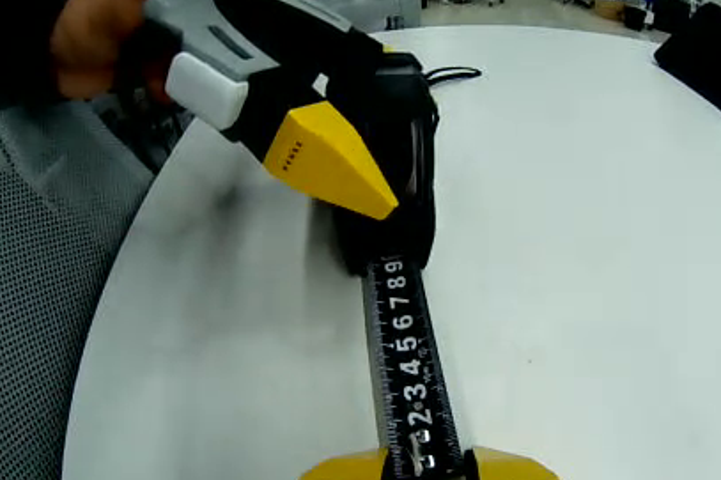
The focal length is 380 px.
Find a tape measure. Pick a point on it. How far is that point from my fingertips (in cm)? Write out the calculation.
Where the fingertips would meet: pixel (428, 445), depth ≈ 12.5 cm
Tape measure: pixel (417, 415), depth ≈ 12.1 cm
Forward = object depth - fingertip depth = 12.1 - 12.5 = -0.4 cm
Right of the fingertips ≈ -0.4 cm
Down from the fingertips ≈ -1.4 cm
Total distance = √(forward² + right² + down²) = √((-0.4)² + (-0.4)² + (-1.4)²) = 1.5 cm
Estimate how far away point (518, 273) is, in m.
0.175
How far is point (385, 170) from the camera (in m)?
0.143
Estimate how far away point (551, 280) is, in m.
0.171
